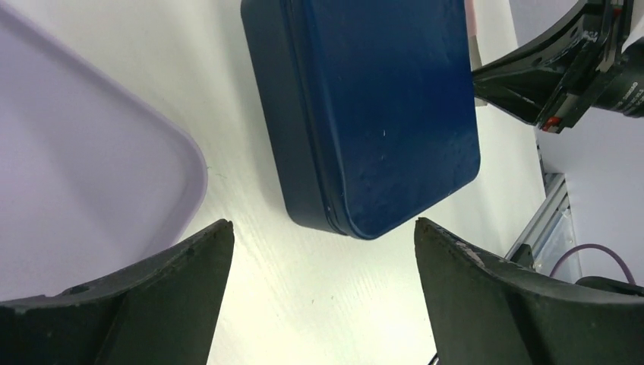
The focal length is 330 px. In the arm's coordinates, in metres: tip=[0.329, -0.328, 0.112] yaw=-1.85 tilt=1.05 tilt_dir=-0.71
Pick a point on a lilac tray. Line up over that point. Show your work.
Lilac tray: at (84, 191)
Going straight down, the gripper lands at: (238, 213)
Gap right in the image: about -0.088 m
Gap up in the image: about 0.016 m
Image right, in the arm's axes = (cos(yaw), sin(yaw)) = (cos(-1.85), sin(-1.85)) = (-0.276, -0.961)
Image up, in the arm's axes = (-sin(yaw), cos(yaw)) = (0.961, -0.276)
Move = gap right * image right + gap up * image up = -0.088 * (-0.276, -0.961) + 0.016 * (0.961, -0.276) = (0.040, 0.080) m
Goal = tip + move = (0.329, -0.328) + (0.040, 0.080) = (0.369, -0.248) m
Distance to move = sqrt(0.040^2 + 0.080^2) = 0.089 m
Lined up before the move (within 0.02 m)? 0.089 >= 0.02, so no
